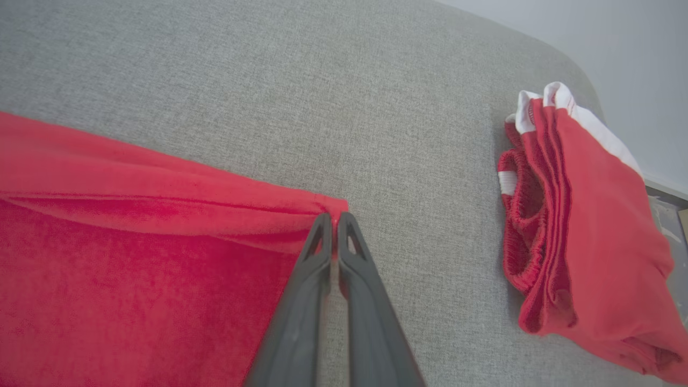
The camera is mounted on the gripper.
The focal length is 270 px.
Question: how far the spot at pixel (214, 95) from the spot at pixel (128, 100)
I need it in centimetres. A rough figure will do. Digits only.
Answer: 5

Question: Estimate the real-world distance between the spot at pixel (168, 335) and the spot at pixel (50, 147). I need it in centimetres. A rough figure will do. Digits only.
Answer: 11

Question: Estimate how far the spot at pixel (165, 66) lies from the spot at pixel (478, 177) in the physical scene. I need it in centimetres. A rough figure will do. Digits only.
Answer: 22

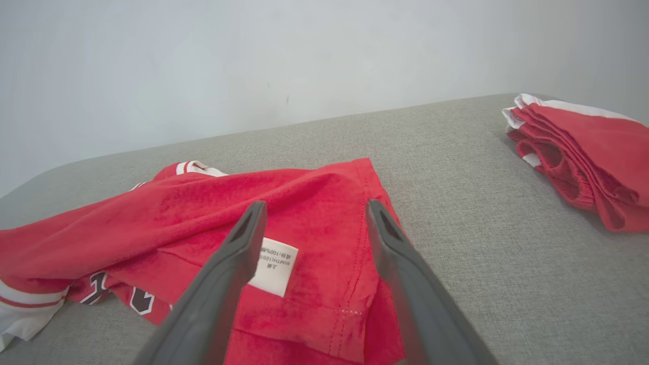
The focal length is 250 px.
Question: how far the spot at pixel (93, 284) from the spot at pixel (215, 265)
I need it in centimetres. A rough figure will do. Digits only.
Answer: 19

Question: Estimate the real-world distance between the spot at pixel (557, 215) and the spot at pixel (315, 55). I need it in centimetres. A rough figure will do. Digits only.
Answer: 47

Question: Estimate how far the spot at pixel (543, 74) lies from the spot at pixel (584, 36) in the physical scene. I need it in centimetres. A rough figure will do. Digits only.
Answer: 9

